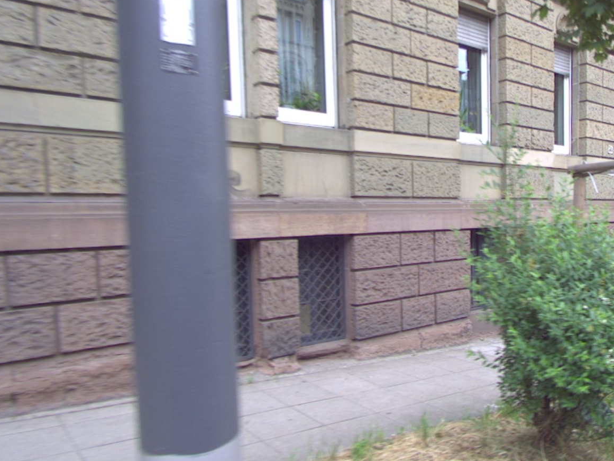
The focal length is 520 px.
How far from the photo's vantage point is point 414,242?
633 cm

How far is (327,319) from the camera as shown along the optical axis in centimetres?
620

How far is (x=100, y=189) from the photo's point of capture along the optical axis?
14.7ft

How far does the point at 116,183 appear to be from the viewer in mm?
4540

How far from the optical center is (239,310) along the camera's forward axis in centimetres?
535

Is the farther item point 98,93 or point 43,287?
point 98,93

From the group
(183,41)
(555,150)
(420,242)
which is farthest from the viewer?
(555,150)

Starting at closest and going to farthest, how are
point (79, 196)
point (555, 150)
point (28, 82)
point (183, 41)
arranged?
point (183, 41) < point (28, 82) < point (79, 196) < point (555, 150)

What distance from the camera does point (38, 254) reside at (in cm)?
416

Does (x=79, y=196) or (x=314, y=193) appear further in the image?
(x=314, y=193)

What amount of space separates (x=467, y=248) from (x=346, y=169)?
2999mm

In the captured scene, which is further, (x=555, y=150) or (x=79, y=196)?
(x=555, y=150)

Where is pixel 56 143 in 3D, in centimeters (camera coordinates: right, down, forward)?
(-187, -63, 431)

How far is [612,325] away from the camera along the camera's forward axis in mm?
8420

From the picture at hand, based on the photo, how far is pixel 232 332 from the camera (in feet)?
18.6

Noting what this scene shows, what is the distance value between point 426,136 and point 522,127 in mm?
3541

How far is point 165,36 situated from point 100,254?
303 cm

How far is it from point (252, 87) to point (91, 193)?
116 inches

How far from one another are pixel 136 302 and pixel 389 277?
2.79 m

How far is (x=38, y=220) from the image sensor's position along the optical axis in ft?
13.4

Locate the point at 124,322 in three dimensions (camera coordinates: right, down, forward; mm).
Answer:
(-1465, 720, 4490)

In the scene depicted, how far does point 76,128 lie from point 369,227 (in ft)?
9.73

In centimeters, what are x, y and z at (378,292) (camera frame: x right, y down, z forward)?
(83, 68, 592)
